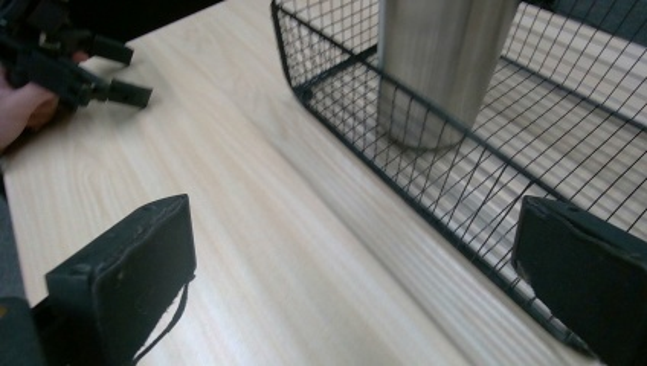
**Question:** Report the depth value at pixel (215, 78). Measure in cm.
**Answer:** approximately 38.4cm

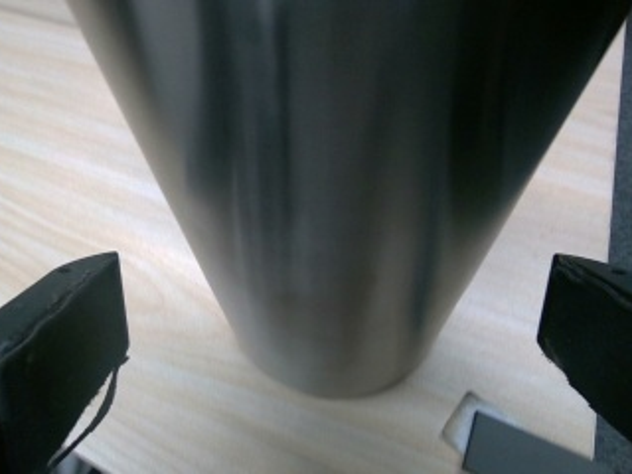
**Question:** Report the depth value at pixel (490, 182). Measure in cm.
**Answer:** approximately 8.0cm

